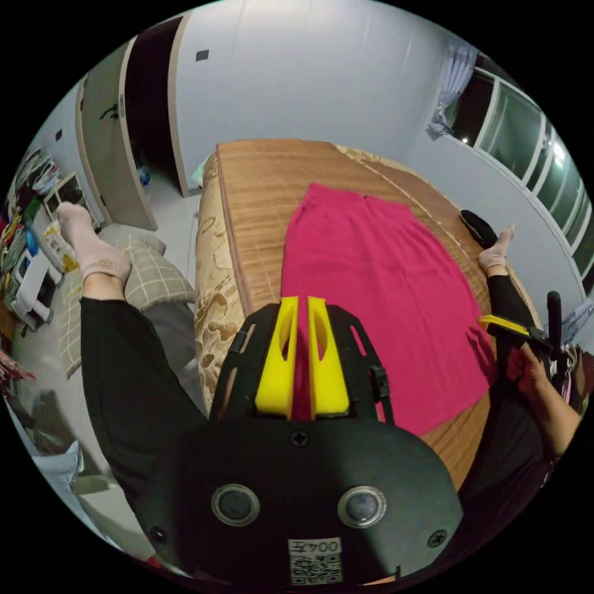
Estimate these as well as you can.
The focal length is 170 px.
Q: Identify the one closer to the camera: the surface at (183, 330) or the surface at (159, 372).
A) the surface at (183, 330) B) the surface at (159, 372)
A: B
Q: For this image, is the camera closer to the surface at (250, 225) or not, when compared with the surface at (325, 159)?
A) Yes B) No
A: A
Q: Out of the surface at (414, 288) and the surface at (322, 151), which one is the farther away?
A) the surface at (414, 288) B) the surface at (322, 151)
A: B
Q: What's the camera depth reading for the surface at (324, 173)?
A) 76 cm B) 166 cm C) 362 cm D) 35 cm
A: A
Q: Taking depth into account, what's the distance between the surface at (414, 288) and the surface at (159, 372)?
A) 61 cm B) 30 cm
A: A
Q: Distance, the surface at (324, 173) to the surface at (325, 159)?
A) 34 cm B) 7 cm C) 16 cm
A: A
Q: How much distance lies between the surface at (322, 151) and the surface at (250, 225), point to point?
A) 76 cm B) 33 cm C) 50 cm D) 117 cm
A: D
